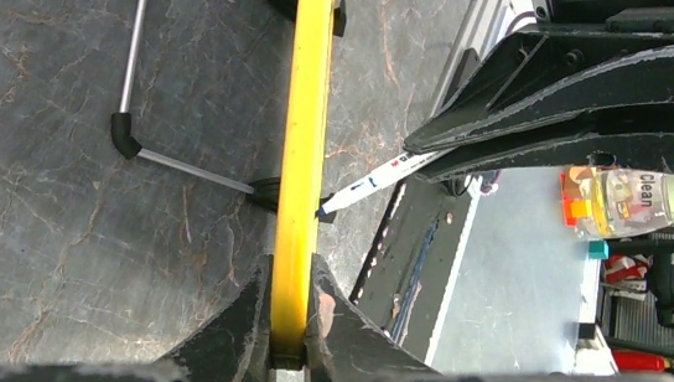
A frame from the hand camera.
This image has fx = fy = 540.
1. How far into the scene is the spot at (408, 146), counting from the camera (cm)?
Roughly 26.0 centimetres from the viewpoint.
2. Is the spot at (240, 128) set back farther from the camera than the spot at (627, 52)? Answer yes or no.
yes
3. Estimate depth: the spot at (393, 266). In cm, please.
I'd say 48.4 centimetres.
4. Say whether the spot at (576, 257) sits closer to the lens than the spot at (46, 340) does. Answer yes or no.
no
